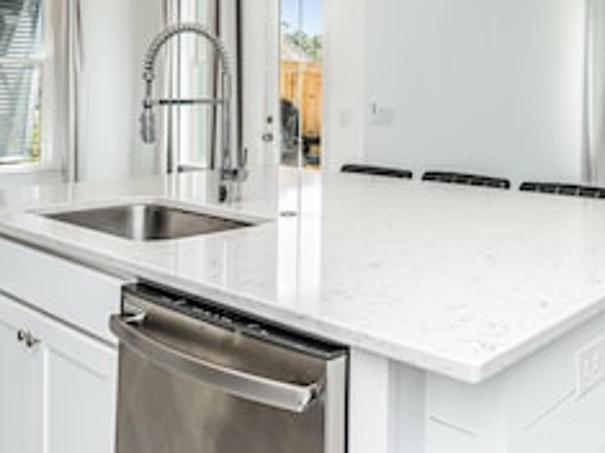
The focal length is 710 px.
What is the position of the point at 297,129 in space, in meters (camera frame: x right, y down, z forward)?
(-0.01, -0.72, 5.26)

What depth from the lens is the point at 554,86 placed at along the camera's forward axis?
6314 millimetres

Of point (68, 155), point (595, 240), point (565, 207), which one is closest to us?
point (595, 240)

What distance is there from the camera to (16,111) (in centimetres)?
621

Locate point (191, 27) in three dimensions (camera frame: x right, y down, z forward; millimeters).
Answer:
(-363, -687, 2458)

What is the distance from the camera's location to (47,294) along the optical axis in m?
1.95

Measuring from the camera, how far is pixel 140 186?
115 inches

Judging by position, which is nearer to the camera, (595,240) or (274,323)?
(274,323)

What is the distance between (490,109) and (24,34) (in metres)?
3.81

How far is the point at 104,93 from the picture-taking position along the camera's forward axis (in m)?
6.58

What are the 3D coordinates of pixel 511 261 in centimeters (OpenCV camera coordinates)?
(45, 7, 150)

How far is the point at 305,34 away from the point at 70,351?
364 centimetres

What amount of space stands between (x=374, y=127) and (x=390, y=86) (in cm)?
31

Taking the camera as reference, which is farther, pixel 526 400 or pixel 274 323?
pixel 274 323

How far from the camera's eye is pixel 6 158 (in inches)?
245

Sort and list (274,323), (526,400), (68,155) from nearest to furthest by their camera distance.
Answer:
(526,400), (274,323), (68,155)

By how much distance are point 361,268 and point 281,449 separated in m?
0.38

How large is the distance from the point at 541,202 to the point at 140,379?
4.58ft

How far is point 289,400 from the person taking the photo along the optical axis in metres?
1.18

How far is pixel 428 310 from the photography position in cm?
119

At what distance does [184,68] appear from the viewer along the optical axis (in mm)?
6274

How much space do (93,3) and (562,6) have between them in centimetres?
425

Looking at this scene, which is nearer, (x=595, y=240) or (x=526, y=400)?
(x=526, y=400)
